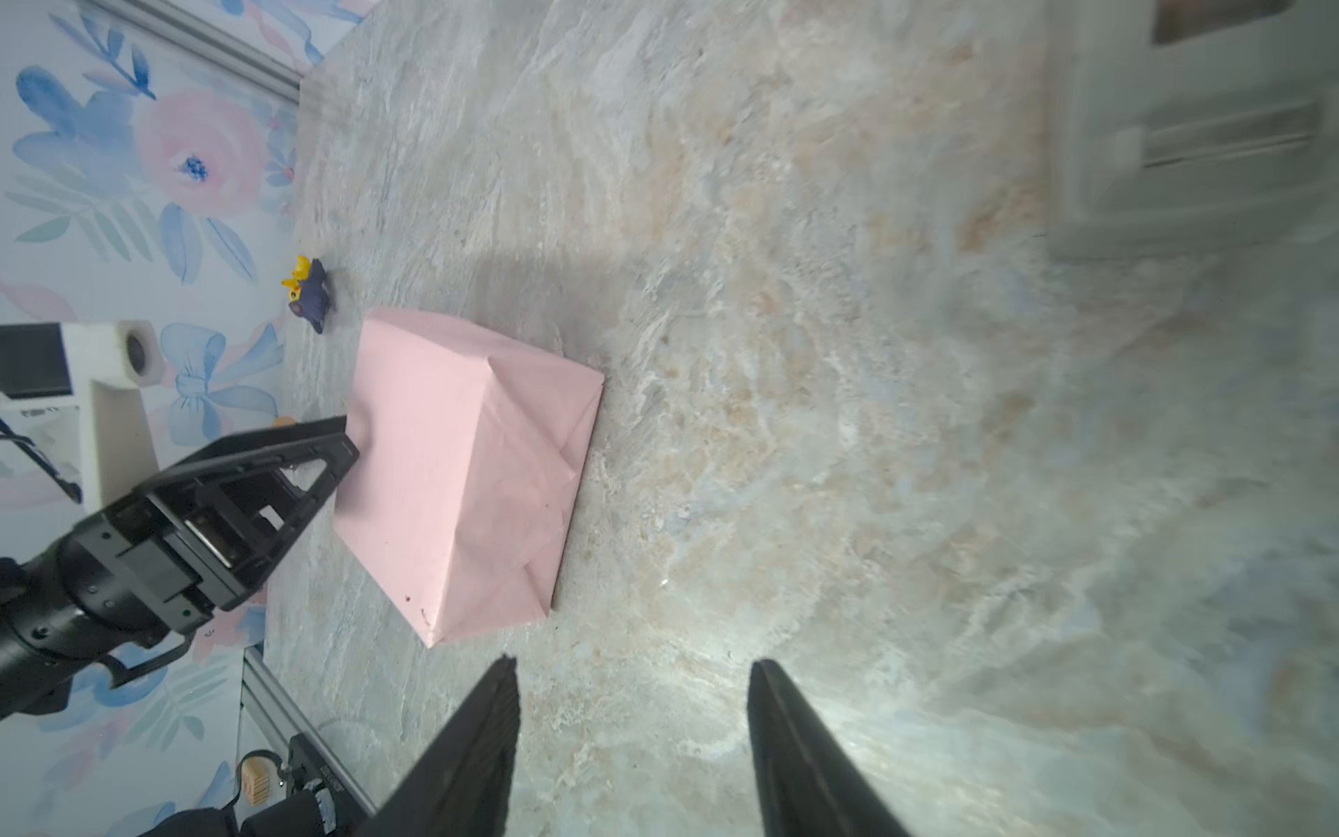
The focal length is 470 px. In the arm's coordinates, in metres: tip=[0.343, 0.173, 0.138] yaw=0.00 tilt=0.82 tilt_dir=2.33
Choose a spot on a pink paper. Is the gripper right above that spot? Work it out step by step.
Pink paper: pixel (471, 411)
Going straight down, the gripper lands at: (823, 574)
Gap right in the image ~ -0.135 m
Gap up in the image ~ 0.065 m
Image right, in the arm's axes = (cos(yaw), sin(yaw)) = (cos(0.00), sin(0.00)) = (1.000, 0.000)
Image up, in the arm's axes = (-sin(yaw), cos(yaw)) = (0.000, 1.000)
Move = gap right * image right + gap up * image up = -0.135 * (1.000, 0.000) + 0.065 * (0.000, 1.000) = (-0.135, 0.065) m
Target = tip + move = (0.343, 0.173) + (-0.135, 0.065) = (0.208, 0.238) m
Length of the move = sqrt((-0.135)**2 + 0.065**2) = 0.150 m
Lined up (within 0.02 m)? 0.150 >= 0.02, so no
